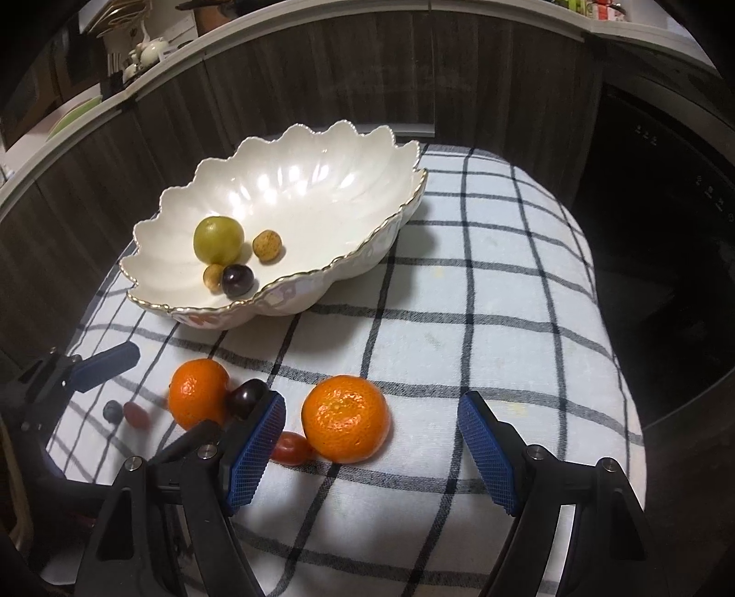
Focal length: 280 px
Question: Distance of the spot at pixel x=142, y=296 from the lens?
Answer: 5.9in.

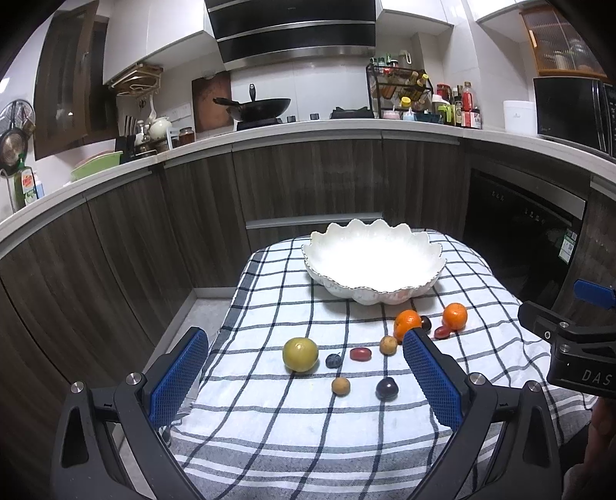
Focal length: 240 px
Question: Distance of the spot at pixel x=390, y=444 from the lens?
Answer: 7.1in.

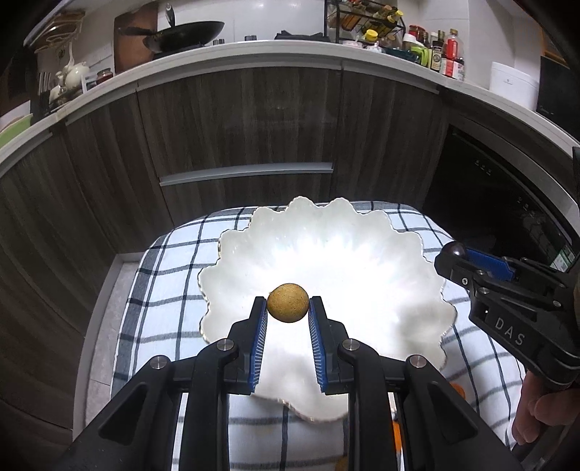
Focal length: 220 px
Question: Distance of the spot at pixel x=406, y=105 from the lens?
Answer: 20.3in.

